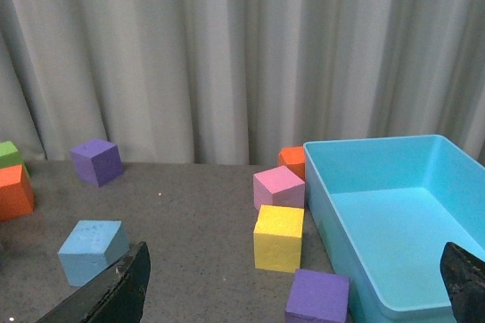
1. Looking at this picture, how long is the yellow block @ column 277, row 235? Reply in plain English.
Best guess, 82 mm.
2. Tell me how wide the yellow block @ column 277, row 235 is. Reply in plain English.
Something like 58 mm.
3. Need depth of the turquoise bin @ column 390, row 199 from the camera. Reply in plain English.
I'd estimate 605 mm.
4. How far off is the orange block @ column 7, row 187 from whoever took this picture? Reply in plain English.
I'd estimate 542 mm.
5. What's the z-distance of the yellow block @ column 277, row 235 from the camera? Reply in plain English.
428 mm.
